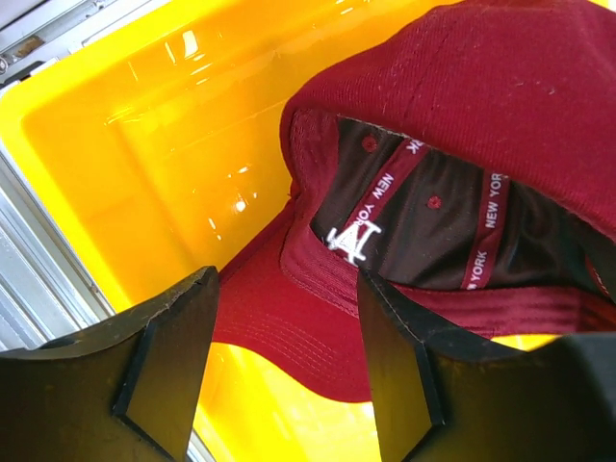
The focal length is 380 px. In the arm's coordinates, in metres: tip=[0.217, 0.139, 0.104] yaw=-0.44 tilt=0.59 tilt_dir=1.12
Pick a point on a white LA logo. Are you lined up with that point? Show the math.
White LA logo: at (347, 243)
Where the gripper would land: (291, 236)
Gap right in the image ≈ 0.032 m
Gap up in the image ≈ -0.010 m
Image right, in the arm's axes = (cos(yaw), sin(yaw)) = (cos(-0.44), sin(-0.44)) = (0.905, -0.426)
Image up, in the arm's axes = (-sin(yaw), cos(yaw)) = (0.426, 0.905)
Move = gap right × image right + gap up × image up = 0.032 × (0.905, -0.426) + (-0.010) × (0.426, 0.905) = (0.025, -0.023) m
New position = tip + move = (0.217, 0.139) + (0.025, -0.023) = (0.242, 0.116) m
Length of the move = √(0.025² + (-0.023)²) = 0.034 m
Lined up (within 0.02 m)? 0.034 ≥ 0.02, so no
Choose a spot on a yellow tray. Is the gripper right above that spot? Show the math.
Yellow tray: at (141, 139)
Where the gripper would land: (291, 236)
Gap right in the image ≈ -0.088 m
Gap up in the image ≈ 0.049 m
Image right, in the arm's axes = (cos(yaw), sin(yaw)) = (cos(-0.44), sin(-0.44)) = (0.905, -0.426)
Image up, in the arm's axes = (-sin(yaw), cos(yaw)) = (0.426, 0.905)
Move = gap right × image right + gap up × image up = -0.088 × (0.905, -0.426) + 0.049 × (0.426, 0.905) = (-0.059, 0.082) m
New position = tip + move = (0.217, 0.139) + (-0.059, 0.082) = (0.158, 0.221) m
Length of the move = √((-0.059)² + 0.082²) = 0.101 m
Lined up (within 0.02 m)? 0.101 ≥ 0.02, so no
